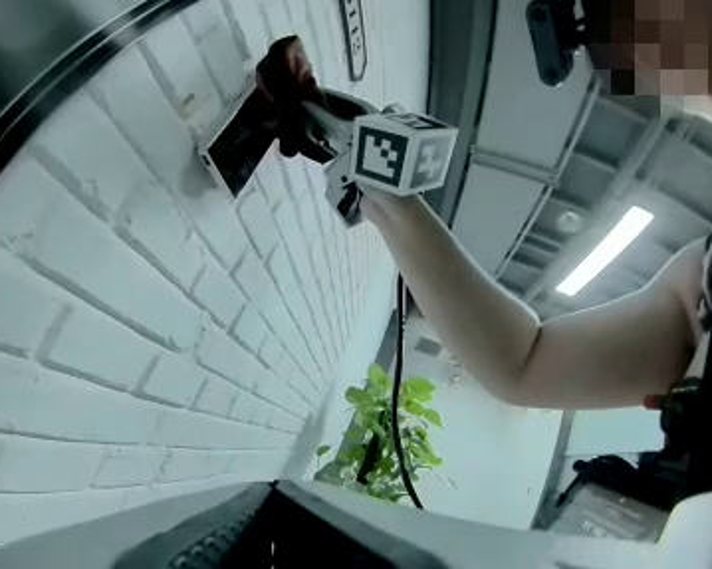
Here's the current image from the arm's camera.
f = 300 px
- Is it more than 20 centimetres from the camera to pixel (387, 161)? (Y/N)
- Y.
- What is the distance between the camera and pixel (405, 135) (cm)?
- I'd say 27.9 centimetres.
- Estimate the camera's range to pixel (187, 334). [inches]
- Around 12.7 inches.
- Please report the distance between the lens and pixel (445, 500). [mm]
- 3603 millimetres or so.
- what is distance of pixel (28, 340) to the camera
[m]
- Looks like 0.135 metres.
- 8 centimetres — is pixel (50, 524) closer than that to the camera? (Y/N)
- N.
